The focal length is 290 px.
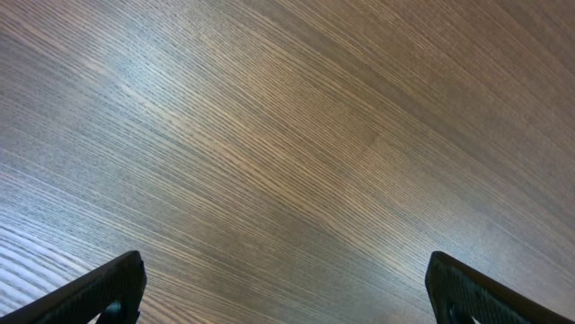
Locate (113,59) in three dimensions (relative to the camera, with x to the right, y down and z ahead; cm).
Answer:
(-12.9, -7.6, 21.4)

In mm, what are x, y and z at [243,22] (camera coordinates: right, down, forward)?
(-35, -112, 232)

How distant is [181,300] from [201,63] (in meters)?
0.194

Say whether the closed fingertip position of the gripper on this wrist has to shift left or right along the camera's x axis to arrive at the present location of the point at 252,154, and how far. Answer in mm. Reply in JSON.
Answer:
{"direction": "left", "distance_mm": 29}

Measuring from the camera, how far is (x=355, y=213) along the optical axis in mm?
270

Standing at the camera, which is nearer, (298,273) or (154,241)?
(154,241)

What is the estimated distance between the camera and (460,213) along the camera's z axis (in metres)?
0.296

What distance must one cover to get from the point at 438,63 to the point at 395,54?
0.047 meters

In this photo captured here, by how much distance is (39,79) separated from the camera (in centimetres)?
20.5

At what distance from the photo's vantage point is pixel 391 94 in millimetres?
267

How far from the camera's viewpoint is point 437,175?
0.286 meters

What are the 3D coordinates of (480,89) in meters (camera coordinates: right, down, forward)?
(0.191, -0.073, 0.288)

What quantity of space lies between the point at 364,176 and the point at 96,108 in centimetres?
22.5

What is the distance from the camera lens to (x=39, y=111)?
20.7 centimetres

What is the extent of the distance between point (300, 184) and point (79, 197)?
172 mm

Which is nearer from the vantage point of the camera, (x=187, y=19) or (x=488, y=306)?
(x=488, y=306)

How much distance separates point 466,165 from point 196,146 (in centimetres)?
26.1

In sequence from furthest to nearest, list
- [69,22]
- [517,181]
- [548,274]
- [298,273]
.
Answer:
[548,274] > [517,181] > [298,273] > [69,22]

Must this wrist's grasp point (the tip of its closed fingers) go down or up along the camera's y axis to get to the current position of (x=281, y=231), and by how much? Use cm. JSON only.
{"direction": "down", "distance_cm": 2.6}

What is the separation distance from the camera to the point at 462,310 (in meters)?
0.078

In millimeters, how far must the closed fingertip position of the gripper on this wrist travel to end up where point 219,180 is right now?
156

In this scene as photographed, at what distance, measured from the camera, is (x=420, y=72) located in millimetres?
272

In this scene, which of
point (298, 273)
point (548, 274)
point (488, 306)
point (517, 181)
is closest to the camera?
point (488, 306)

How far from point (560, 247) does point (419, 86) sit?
0.853ft

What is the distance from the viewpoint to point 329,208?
0.864ft

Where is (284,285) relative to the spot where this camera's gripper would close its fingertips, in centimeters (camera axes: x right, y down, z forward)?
(-0.3, 7.6, 16.5)

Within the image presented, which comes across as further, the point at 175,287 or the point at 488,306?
the point at 175,287
